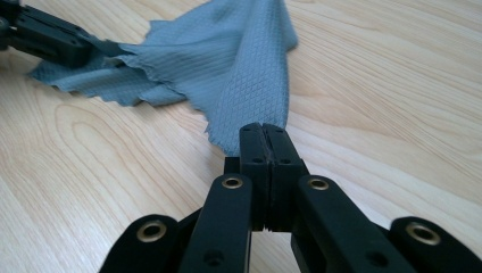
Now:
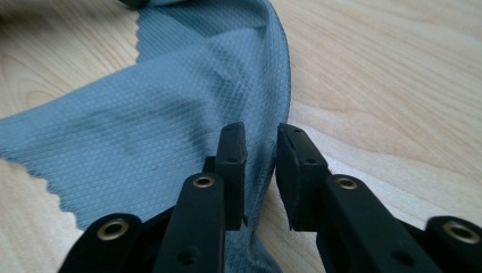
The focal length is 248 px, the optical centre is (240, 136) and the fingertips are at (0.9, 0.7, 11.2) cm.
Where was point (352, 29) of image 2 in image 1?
[317, 34]
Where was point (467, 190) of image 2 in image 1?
[408, 151]
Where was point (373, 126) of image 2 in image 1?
[334, 107]
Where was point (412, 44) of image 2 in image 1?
[364, 47]
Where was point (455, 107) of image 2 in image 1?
[398, 92]
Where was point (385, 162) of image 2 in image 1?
[345, 132]
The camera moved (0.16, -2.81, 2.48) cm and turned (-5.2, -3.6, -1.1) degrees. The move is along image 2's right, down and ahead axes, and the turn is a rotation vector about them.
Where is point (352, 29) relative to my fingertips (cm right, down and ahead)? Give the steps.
In image 1: (317, 34)
Lens distortion: small
Corrected for the turn = (317, 34) rotated by (5.2, 3.6, 1.1) degrees = (341, 6)
Disparity in y = 6 - 29 = -23 px
Pixels from centre = 6 - 136 = -130 px
Depth = (focal length * move down - pixels from centre * move ahead) / disparity = (248 * (-2.81) - (-130) * 2.48) / (-23) = (-696.88 - (-322.4)) / (-23) = -374.48 / (-23) = 16.3 cm
Right of the camera: about 7.5 cm
Down from the camera: about -7.1 cm
From the fingertips = (right, down, depth) - fingertips = (7.5, -7.1, 16.3) - (0.9, 0.7, 11.2) = (6.6, -7.8, 5.1) cm
Between the fingers? no
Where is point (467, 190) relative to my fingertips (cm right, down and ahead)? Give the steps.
In image 1: (408, 151)
Lens distortion: small
Corrected for the turn = (408, 151) rotated by (5.2, 3.6, 1.1) degrees = (431, 132)
Disparity in y = 132 - 190 = -58 px
Pixels from centre = 132 - 136 = -4 px
Depth = (focal length * move down - pixels from centre * move ahead) / disparity = (248 * (-2.81) - (-4) * 2.48) / (-58) = (-696.88 - (-9.92)) / (-58) = -686.96 / (-58) = 11.8 cm
Right of the camera = (x - centre x) * depth / focal length = (467 - 240) * 11.8 / 248 = 10.8 cm
Down from the camera = (y - centre y) * depth / focal length = (190 - 136) * 11.8 / 248 = 2.6 cm
From the fingertips = (right, down, depth) - fingertips = (10.8, 2.6, 11.8) - (0.9, 0.7, 11.2) = (9.9, 1.9, 0.6) cm
Between the fingers? no
